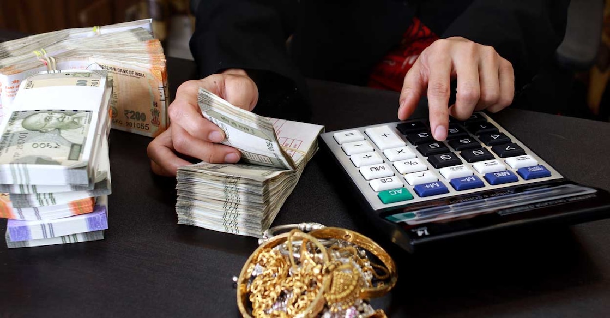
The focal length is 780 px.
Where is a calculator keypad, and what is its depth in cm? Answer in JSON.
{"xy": [434, 160], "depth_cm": 46.6}
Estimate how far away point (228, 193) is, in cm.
42.4
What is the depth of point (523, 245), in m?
0.434
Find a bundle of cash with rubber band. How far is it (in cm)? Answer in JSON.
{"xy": [247, 178], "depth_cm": 41.7}
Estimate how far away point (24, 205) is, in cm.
40.5
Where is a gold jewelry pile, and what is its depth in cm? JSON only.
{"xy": [314, 276], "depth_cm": 37.3}
